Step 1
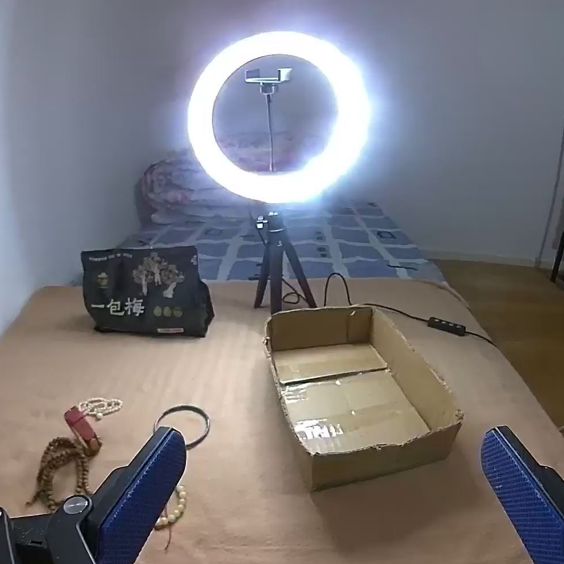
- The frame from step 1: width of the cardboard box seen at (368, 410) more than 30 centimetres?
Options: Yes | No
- No
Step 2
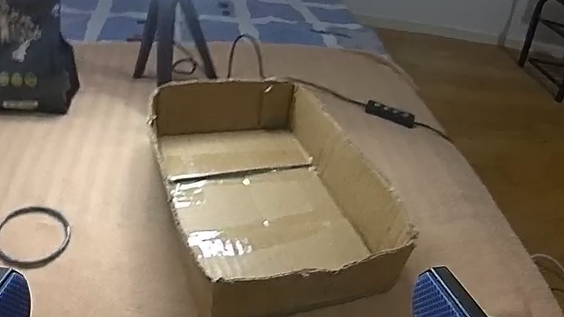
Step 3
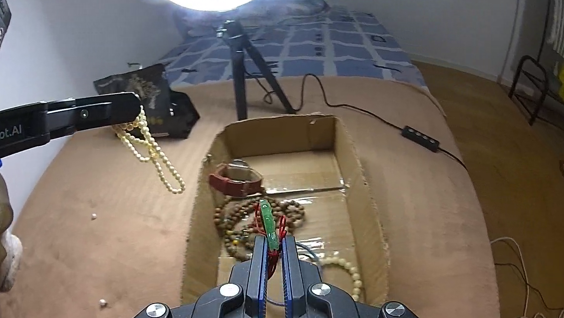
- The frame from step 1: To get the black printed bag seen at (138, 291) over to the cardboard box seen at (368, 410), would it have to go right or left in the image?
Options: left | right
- right
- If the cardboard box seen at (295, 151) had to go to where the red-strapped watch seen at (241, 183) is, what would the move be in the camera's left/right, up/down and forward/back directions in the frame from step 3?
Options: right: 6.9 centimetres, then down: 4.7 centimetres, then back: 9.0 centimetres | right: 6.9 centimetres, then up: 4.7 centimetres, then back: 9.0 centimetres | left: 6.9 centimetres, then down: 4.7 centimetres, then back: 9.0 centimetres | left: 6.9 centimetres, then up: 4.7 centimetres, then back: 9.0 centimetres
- left: 6.9 centimetres, then down: 4.7 centimetres, then back: 9.0 centimetres
